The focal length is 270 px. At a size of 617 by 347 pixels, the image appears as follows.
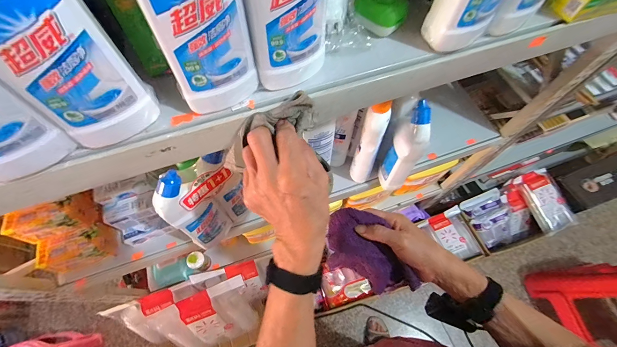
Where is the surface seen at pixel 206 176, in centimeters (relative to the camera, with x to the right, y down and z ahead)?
(-16.3, 0.5, 44.1)

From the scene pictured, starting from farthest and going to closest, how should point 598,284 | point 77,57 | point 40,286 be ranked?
point 598,284 > point 40,286 > point 77,57

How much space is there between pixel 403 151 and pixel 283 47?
1.075 ft

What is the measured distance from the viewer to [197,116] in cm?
30.1

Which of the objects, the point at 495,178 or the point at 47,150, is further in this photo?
the point at 495,178

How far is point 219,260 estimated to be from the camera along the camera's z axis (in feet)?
3.204

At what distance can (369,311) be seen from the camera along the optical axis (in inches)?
51.43

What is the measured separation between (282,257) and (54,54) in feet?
0.867

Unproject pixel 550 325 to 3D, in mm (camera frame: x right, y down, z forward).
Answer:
(311, 195, 352)

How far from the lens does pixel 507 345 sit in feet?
1.221

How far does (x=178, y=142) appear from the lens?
307 mm

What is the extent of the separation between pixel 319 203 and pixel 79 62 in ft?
0.778

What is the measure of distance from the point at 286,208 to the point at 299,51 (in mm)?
163

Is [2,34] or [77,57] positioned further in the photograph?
[77,57]

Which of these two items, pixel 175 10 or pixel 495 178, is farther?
pixel 495 178

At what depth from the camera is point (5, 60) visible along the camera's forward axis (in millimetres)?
188

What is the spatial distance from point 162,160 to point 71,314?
1508 mm

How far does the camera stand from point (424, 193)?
3.443 ft

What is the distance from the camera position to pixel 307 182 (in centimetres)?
28.8

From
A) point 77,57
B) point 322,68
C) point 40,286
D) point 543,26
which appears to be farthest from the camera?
point 40,286

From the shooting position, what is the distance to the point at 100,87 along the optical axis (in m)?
0.235

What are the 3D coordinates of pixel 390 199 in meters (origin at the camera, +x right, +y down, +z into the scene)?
(0.304, 0.097, 1.022)

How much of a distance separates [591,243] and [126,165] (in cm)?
217.5
